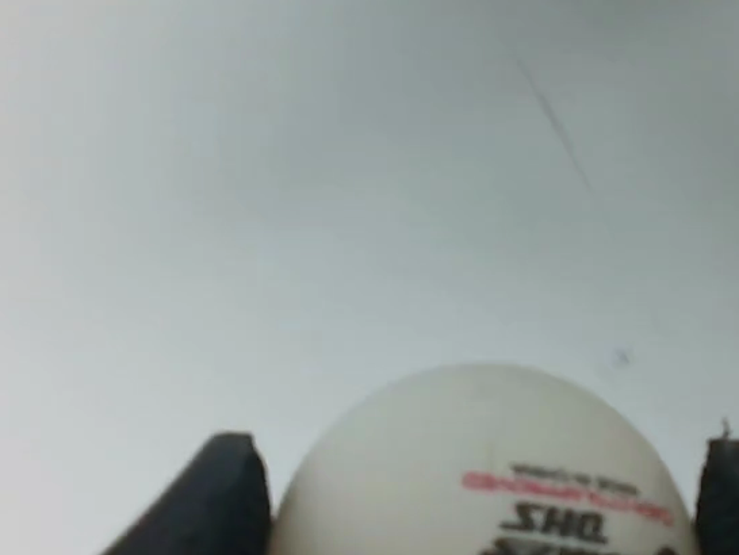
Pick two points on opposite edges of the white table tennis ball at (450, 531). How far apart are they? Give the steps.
Physical span ≈ 3.5 cm
Opposite edges: (274, 531), (692, 531)
Apparent span = 692 − 274 = 418 px
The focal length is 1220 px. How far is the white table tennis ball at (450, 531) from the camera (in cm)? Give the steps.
Distance from the camera = focal length × physical span / apparent span = 1220 × 3.5 / 418 = 10.2 cm
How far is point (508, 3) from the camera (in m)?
0.21
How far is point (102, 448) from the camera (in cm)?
21.0
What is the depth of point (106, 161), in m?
0.21
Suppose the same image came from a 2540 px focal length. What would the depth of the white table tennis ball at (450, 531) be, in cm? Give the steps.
Distance from the camera = focal length × physical span / apparent span = 2540 × 3.5 / 418 = 21.3 cm
